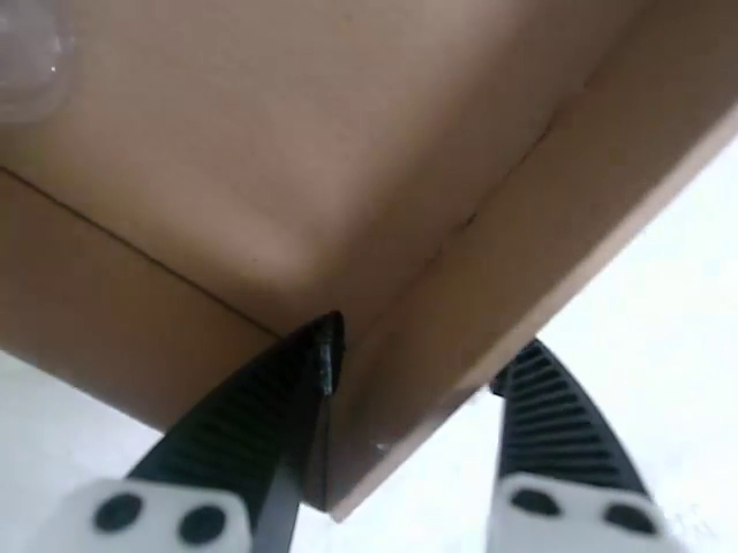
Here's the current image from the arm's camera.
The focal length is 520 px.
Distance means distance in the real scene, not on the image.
1. I'd like to know the distance between the spot at pixel <66, 115> and the spot at pixel <17, 73>.
1.4 cm.
2. Between the spot at pixel <209, 439> and the spot at pixel <17, 73>, which is further from where the shot was taken?
The spot at pixel <17, 73>.
3. What depth does the camera see the spot at pixel <164, 101> at?
13.5 cm.
4. What is the distance between the camera and the spot at pixel <577, 118>?
12.5 cm.
5. Depth estimate for the spot at pixel <148, 307>, please.
14.2 cm.
6. Give me the range from the camera to the spot at pixel <334, 156>.
14.2 cm.
